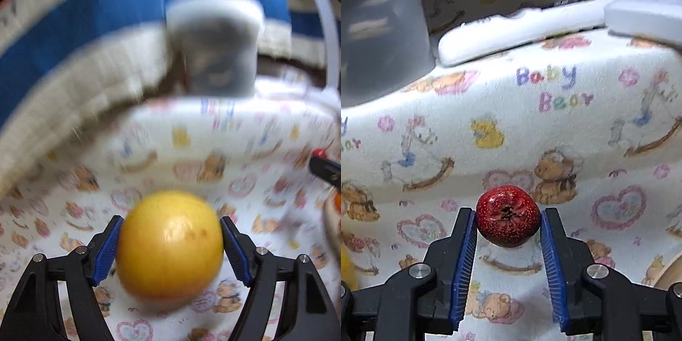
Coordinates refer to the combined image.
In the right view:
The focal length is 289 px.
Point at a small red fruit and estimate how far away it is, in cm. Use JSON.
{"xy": [508, 214], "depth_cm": 11.6}
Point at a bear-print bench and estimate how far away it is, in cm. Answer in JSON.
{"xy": [603, 126], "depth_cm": 14.8}
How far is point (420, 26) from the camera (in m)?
0.171
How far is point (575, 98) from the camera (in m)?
0.142
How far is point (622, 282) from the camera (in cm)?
7.0
